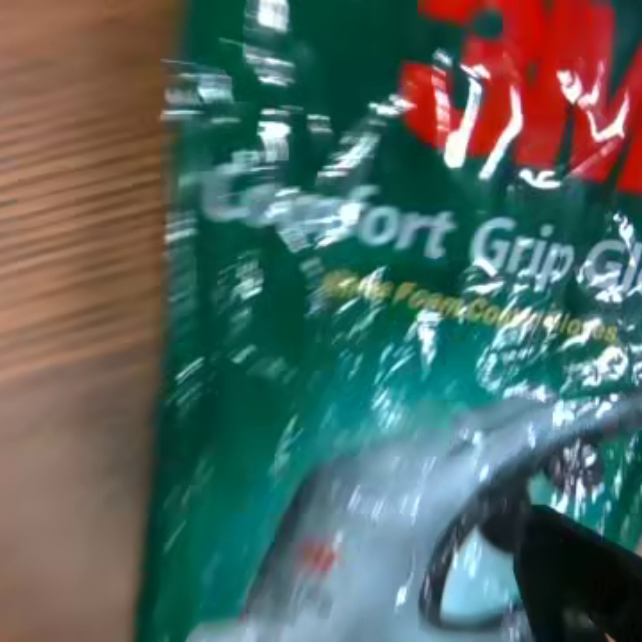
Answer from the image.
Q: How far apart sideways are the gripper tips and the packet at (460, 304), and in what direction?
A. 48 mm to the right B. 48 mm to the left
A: A
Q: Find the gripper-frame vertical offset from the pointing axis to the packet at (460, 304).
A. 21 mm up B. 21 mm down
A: A
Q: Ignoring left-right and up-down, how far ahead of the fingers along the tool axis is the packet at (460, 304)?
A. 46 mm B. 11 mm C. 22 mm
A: A
